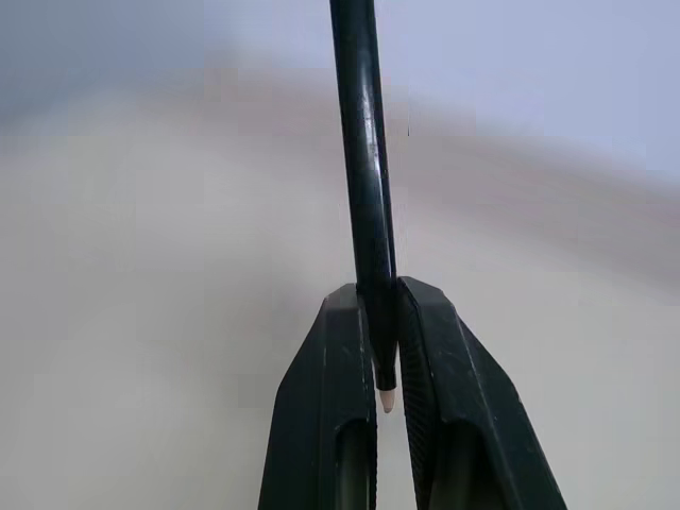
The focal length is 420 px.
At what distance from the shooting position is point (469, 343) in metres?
0.071

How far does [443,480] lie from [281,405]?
27mm

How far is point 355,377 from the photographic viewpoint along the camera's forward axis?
6.5 centimetres

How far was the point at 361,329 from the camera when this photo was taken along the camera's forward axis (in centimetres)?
7.5

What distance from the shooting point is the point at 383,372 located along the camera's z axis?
9.6 cm

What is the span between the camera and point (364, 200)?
94 millimetres

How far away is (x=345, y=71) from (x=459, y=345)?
62 mm

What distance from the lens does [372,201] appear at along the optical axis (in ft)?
0.306

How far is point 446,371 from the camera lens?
0.214ft

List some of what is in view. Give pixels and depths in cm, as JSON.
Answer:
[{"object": "black marker", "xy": [361, 160], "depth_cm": 9.3}]

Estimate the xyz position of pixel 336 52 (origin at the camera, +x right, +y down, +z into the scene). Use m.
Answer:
(-0.001, -0.046, 0.093)

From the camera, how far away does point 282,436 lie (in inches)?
2.39

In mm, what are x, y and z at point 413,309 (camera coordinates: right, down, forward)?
(14, 10, 81)
